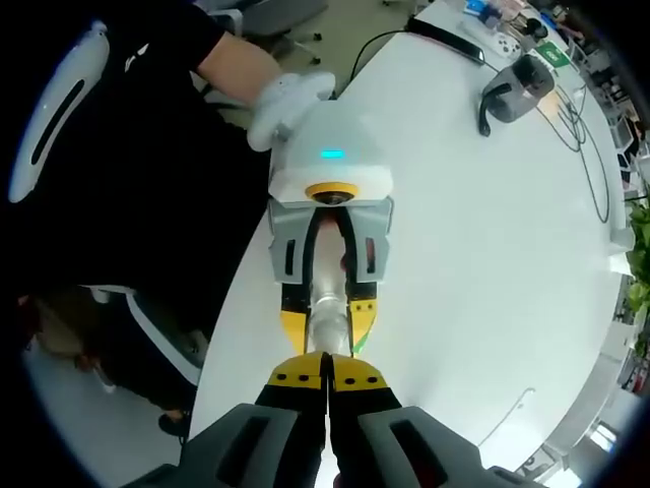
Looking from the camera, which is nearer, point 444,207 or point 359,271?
point 359,271

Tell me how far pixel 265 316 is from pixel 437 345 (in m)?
0.213

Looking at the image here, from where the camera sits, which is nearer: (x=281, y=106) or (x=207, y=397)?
(x=281, y=106)

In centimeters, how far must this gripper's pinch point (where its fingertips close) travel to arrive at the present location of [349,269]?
5.4

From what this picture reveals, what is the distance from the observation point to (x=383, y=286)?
230 millimetres

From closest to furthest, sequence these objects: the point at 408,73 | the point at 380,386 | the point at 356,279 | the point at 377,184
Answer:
the point at 380,386
the point at 377,184
the point at 356,279
the point at 408,73

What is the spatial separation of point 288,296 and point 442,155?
23.8cm

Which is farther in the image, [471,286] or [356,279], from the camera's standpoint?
[471,286]

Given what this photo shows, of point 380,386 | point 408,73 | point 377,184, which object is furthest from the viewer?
point 408,73

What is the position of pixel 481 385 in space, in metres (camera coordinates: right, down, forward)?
(0.236, 0.216, 0.235)

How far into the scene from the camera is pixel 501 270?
0.231m

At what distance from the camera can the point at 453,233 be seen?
0.228 meters

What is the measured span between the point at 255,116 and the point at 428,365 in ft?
1.011

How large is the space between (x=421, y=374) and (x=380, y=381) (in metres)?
0.212

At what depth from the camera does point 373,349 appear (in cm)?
23.3

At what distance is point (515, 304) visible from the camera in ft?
0.762

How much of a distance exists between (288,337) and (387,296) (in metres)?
0.119

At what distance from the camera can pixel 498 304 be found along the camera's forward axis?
9.14 inches

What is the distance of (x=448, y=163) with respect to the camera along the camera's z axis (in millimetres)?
226

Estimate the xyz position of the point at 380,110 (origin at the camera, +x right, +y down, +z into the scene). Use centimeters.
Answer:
(5.7, -17.6, 22.3)

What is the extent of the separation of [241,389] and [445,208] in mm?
356

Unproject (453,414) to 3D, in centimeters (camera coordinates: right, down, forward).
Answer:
(19.3, 26.6, 23.5)

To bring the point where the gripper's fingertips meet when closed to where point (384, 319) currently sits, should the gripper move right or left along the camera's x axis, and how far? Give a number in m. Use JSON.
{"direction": "right", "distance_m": 0.045}

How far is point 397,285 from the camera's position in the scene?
230 millimetres

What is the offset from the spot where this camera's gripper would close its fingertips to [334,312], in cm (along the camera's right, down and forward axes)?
(-1.1, -0.6, 4.2)

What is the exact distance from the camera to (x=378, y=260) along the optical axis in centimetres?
15.9

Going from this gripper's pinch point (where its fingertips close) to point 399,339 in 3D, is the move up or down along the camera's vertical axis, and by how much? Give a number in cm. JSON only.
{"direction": "down", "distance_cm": 4.8}
